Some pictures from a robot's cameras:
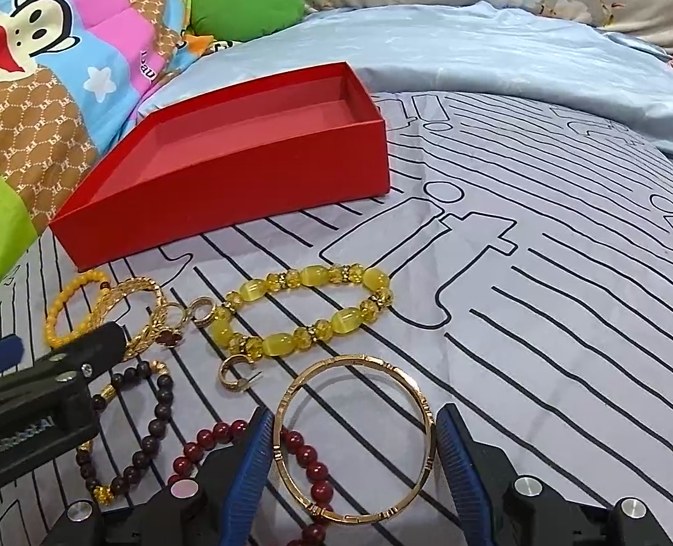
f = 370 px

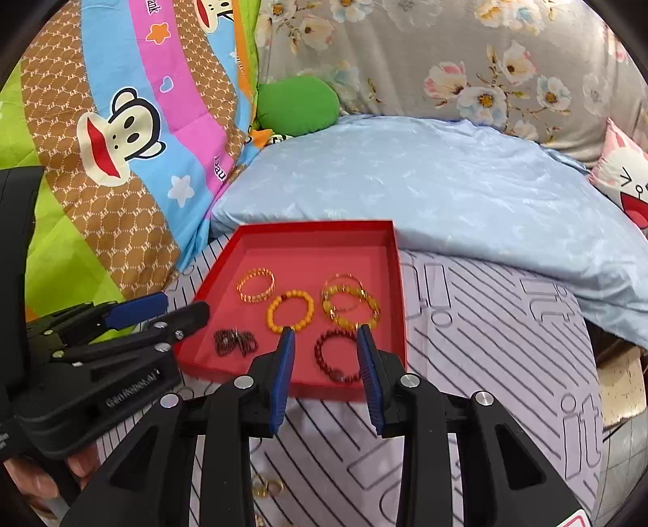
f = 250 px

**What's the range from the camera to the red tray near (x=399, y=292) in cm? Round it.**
26 cm.

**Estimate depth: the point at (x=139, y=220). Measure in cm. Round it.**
33 cm.

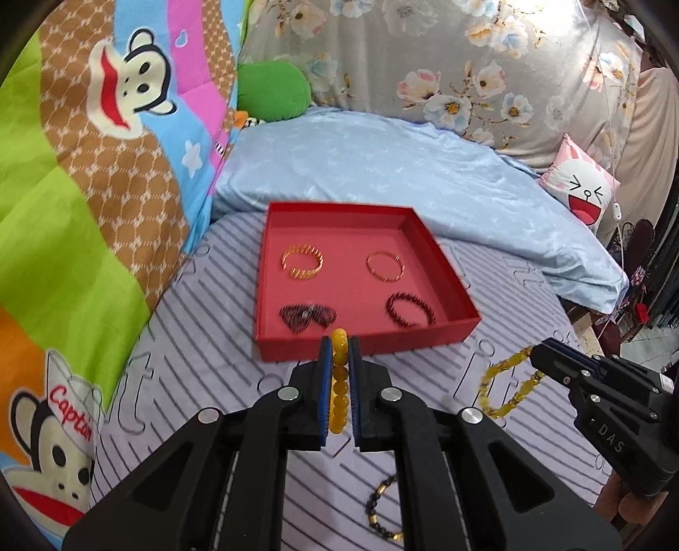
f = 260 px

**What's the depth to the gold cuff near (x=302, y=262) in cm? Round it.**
36 cm.

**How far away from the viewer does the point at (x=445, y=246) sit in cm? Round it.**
44 cm.

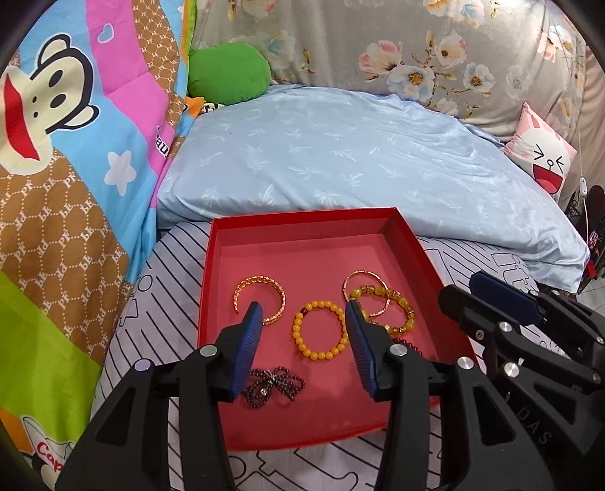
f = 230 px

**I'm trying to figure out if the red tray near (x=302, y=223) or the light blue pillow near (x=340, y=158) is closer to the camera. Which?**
The red tray.

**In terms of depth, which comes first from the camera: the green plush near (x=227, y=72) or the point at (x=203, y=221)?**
The point at (x=203, y=221).

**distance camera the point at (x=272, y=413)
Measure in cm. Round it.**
17 cm.

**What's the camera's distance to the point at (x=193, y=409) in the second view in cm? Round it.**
7 cm.

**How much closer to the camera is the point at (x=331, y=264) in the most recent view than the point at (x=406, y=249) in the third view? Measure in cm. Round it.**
13 cm.

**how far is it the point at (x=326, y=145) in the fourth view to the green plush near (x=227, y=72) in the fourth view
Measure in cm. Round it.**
54 cm.

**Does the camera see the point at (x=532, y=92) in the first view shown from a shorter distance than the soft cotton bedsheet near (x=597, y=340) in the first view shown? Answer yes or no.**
No.

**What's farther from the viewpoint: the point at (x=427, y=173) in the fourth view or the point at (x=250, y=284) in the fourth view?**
The point at (x=427, y=173) in the fourth view.

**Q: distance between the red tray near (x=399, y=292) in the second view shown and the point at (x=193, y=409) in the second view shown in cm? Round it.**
23 cm.

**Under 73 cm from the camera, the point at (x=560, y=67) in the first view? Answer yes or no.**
Yes.

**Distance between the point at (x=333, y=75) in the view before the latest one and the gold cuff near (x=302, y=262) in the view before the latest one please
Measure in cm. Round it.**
96 cm.

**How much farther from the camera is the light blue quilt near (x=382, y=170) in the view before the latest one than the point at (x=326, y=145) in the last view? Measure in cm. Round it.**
12 cm.

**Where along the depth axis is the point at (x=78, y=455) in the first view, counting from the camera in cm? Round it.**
13 cm.

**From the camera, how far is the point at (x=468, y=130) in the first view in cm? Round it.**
30 cm.

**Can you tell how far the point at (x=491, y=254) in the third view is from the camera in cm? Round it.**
45 cm.

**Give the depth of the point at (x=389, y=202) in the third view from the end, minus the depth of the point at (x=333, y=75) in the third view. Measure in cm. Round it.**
-45 cm.

